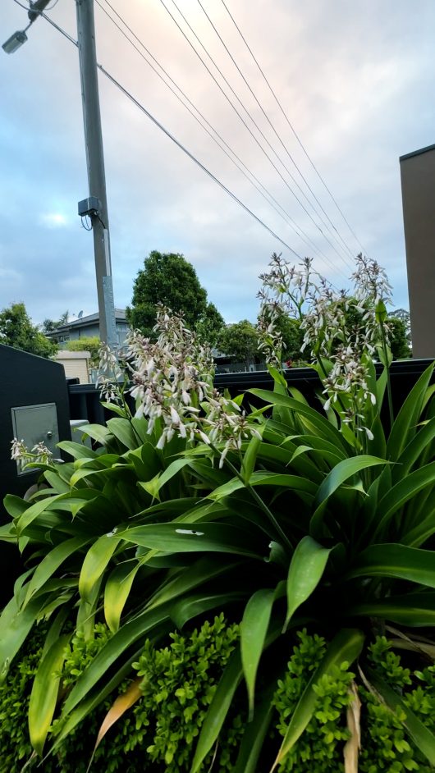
<question>I want the one farther from the camera, point <407, 560> or the fence railing. Format: JSON</question>
<answer>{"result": "fence railing"}</answer>
<question>I want the one farther from the camera, point <202, 645> or point <66, 526>. Format: JSON</question>
<answer>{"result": "point <66, 526>"}</answer>
<question>Find out if the long green leaf at pixel <195, 538> is farther than 0.81 m from the camera
Format: JSON</question>
<answer>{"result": true}</answer>
